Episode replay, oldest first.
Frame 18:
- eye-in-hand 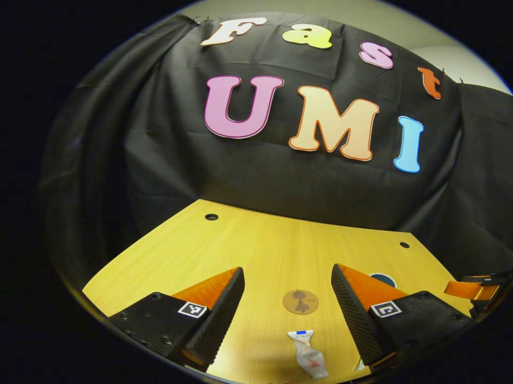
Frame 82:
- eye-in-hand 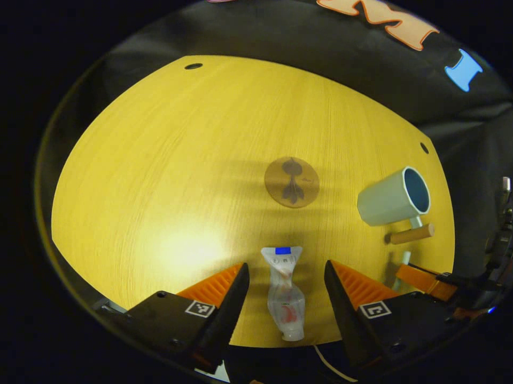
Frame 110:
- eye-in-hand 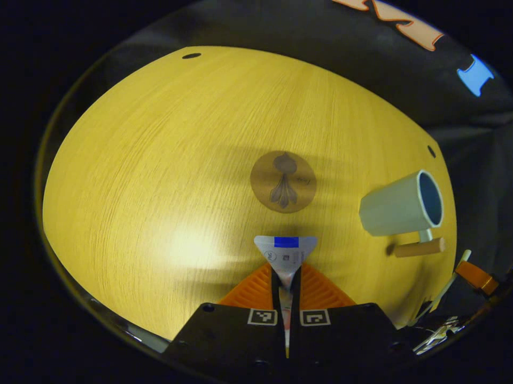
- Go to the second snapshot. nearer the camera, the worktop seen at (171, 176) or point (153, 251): point (153, 251)
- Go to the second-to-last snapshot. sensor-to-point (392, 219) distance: 0.181 meters
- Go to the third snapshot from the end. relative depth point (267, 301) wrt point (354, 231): -0.325 meters
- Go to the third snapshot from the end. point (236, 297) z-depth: 0.111 meters
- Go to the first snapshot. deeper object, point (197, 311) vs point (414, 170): point (414, 170)
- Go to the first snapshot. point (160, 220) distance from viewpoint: 0.777 meters
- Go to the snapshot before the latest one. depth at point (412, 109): 0.366 meters
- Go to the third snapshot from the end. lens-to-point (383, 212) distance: 0.627 meters
